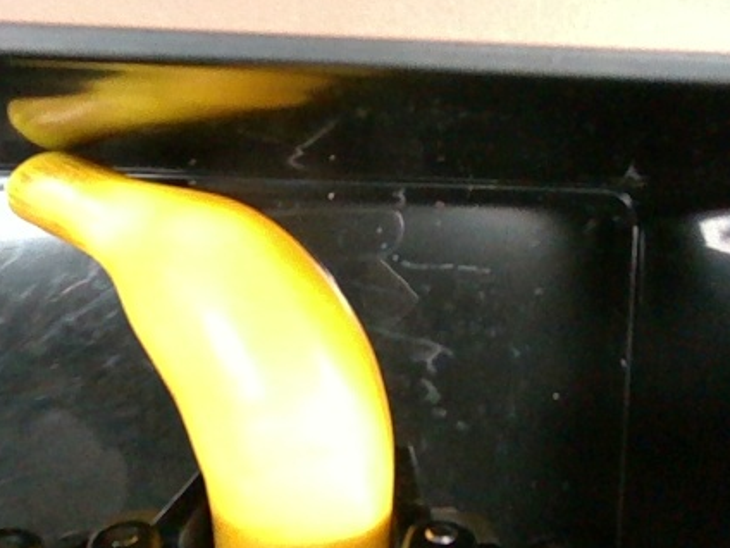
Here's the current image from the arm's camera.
Question: What's the distance to pixel (321, 502) from the camera position?
Answer: 11.9 centimeters

Question: Any idea how far pixel (663, 498) is from pixel (240, 491)?
Answer: 11.4 centimeters

Question: Find the depth of pixel (214, 14).
Answer: 17.0 centimeters

Question: How far away does pixel (663, 498) sit from the point where this was shot?
Answer: 17.3 centimeters

Question: Can you measure pixel (321, 502) to pixel (214, 14)?
Answer: 12.3 centimeters

Question: How far away does pixel (267, 493) sit from the point where this was shot?
Answer: 11.9 centimeters

